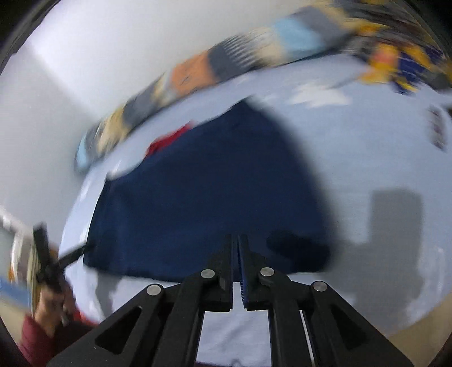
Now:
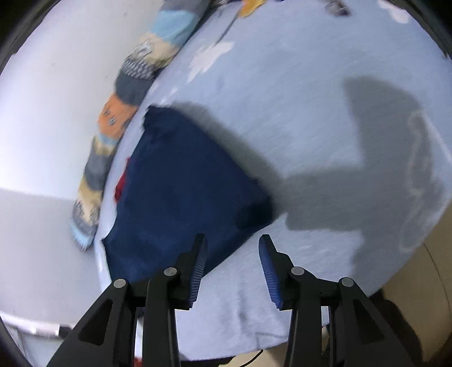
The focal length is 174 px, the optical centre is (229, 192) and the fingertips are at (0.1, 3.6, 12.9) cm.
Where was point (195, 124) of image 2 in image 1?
[287, 148]
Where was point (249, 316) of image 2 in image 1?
[242, 335]
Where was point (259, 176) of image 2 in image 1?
[328, 228]
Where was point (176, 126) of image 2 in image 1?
[269, 137]
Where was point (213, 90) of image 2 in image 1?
[316, 131]
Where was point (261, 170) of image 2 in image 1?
[331, 226]
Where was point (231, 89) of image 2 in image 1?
[332, 144]
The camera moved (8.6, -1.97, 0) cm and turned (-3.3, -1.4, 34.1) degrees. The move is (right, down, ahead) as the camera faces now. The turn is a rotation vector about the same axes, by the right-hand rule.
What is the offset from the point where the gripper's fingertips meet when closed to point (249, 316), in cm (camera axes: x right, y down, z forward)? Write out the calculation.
Match in image 1: (242, 335)
Lens distortion: too large to triangulate
Depth ≈ 15.5 cm
Right of the camera ≈ 2.3 cm
Down from the camera ≈ 13.6 cm
From the fingertips = (right, down, depth) - fingertips = (2.3, 13.6, 15.5) - (0.1, 3.6, 12.9) = (2.2, 10.0, 2.6) cm
Would closing now pinch that exact spot? no
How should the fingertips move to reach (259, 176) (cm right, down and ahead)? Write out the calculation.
Match in image 1: (328, 228)
Lens distortion: too large to triangulate
Depth ≈ 16.5 cm
Right of the camera = (x - centre x) * depth / focal length = (259 - 229) * 16.5 / 174 = 2.8 cm
Down from the camera = (y - centre y) * depth / focal length = (176 - 192) * 16.5 / 174 = -1.5 cm
From the fingertips = (right, down, depth) - fingertips = (2.8, -1.5, 16.5) - (0.1, 3.6, 12.9) = (2.7, -5.1, 3.6) cm
Would closing now pinch that exact spot? no
